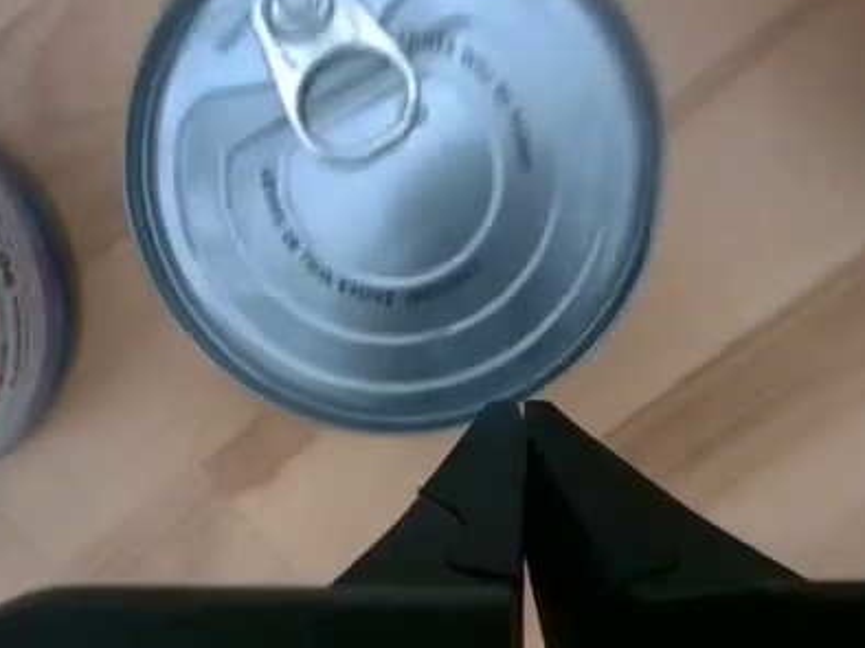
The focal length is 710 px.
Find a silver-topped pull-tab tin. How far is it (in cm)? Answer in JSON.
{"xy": [398, 174], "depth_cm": 13.5}
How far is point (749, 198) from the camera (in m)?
0.139
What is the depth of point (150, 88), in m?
0.137
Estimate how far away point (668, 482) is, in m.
0.148
